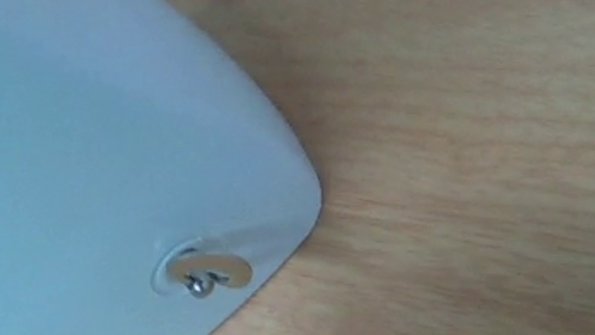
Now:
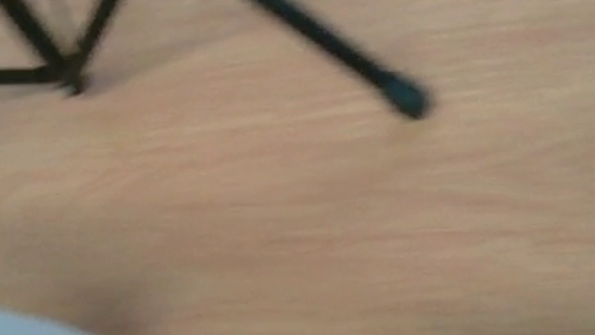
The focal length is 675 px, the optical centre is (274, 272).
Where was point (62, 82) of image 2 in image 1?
out of view
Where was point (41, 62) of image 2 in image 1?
out of view
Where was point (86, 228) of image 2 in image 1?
out of view
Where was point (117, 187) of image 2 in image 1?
out of view
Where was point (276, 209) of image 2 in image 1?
out of view
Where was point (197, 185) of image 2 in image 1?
out of view
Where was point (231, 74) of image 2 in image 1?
out of view
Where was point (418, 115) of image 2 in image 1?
out of view
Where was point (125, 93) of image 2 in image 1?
out of view
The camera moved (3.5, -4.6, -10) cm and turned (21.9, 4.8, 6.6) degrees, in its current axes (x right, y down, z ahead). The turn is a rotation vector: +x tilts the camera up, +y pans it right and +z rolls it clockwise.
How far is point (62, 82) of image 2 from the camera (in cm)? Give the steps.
Match in image 1: out of view, so can't triangulate
Depth by eye ~ 41.9 cm
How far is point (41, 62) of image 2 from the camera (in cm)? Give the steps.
Match in image 1: out of view, so can't triangulate
Depth by eye ~ 40.9 cm
